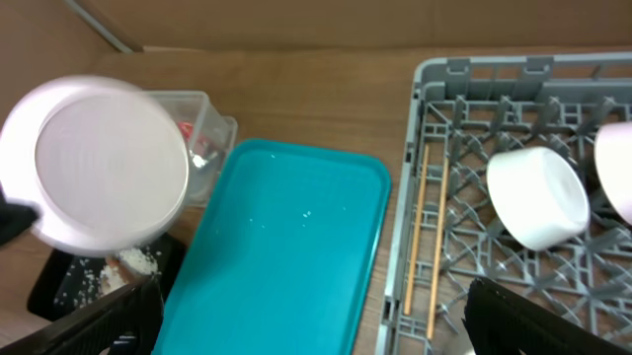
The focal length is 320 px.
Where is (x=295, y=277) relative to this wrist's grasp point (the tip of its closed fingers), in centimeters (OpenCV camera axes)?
(-2.6, 11.7, 38.5)

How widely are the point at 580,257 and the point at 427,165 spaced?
0.210 m

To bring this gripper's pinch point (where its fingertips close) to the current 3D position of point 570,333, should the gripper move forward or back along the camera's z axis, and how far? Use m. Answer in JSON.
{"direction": "back", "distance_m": 0.034}

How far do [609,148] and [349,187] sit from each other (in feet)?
1.030

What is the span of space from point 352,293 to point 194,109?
431mm

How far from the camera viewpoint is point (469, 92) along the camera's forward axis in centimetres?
48.0

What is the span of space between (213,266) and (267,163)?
0.198 metres

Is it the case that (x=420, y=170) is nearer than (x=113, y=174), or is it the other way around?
(x=113, y=174)

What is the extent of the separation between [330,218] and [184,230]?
0.900 ft

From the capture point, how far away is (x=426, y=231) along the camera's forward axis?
1.452ft

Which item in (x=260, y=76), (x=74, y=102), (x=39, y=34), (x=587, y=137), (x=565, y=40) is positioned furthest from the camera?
(x=39, y=34)

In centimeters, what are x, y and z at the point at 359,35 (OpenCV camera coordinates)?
(8.9, -26.6, 60.6)

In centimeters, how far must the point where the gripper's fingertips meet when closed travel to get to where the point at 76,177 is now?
27.6

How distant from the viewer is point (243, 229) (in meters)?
0.540

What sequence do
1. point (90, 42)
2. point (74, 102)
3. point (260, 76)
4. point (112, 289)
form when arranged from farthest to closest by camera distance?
point (90, 42) → point (260, 76) → point (112, 289) → point (74, 102)

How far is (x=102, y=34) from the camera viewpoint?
0.895 m

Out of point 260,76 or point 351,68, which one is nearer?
point 351,68

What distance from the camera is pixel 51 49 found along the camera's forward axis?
821 millimetres

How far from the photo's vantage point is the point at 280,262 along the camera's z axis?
1.628 feet

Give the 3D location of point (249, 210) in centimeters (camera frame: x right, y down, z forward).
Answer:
(-10.9, 5.9, 55.2)

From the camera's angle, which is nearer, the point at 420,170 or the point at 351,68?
the point at 420,170

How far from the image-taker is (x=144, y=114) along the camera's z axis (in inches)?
12.99

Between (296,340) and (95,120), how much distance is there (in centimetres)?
36.5

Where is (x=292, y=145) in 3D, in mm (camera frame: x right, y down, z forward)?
(-35, -54, 561)

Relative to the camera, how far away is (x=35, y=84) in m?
0.799

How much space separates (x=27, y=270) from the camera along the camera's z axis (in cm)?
65.7

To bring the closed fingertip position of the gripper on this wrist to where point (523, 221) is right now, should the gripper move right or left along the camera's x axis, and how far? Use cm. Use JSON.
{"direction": "right", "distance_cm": 21.9}
